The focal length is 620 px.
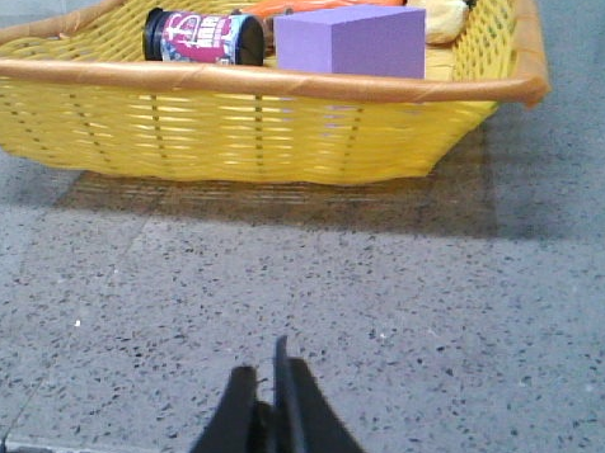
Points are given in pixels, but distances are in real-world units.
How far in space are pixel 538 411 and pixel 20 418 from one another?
16.2 cm

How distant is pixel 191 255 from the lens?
27.6 centimetres

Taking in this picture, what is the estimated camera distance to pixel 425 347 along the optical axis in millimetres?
221

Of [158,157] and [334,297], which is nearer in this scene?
[334,297]

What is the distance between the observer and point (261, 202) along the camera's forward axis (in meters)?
0.317

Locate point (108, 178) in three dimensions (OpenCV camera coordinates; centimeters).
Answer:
(-10.9, -2.7, 34.6)

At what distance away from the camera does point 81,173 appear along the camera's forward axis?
35.4 cm

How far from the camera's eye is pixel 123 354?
221mm

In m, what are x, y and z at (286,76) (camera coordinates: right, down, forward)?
(-0.006, -0.058, 0.244)

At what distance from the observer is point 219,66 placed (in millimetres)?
250

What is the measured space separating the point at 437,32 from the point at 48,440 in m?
0.413

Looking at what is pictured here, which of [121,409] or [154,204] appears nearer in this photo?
[121,409]

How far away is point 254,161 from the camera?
0.935 ft

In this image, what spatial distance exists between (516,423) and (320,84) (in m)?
0.136

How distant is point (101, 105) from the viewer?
27.1 cm

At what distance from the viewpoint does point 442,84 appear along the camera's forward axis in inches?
9.29

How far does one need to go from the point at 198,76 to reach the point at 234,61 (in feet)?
0.635

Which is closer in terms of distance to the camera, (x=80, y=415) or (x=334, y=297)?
(x=80, y=415)

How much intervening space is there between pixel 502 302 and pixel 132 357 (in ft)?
0.455

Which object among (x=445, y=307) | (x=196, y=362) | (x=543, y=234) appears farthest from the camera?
(x=543, y=234)

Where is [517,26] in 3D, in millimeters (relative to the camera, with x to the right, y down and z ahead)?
(101, -95, 308)

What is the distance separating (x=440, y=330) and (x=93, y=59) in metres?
0.313

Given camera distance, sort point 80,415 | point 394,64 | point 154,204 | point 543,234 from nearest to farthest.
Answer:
1. point 80,415
2. point 543,234
3. point 154,204
4. point 394,64
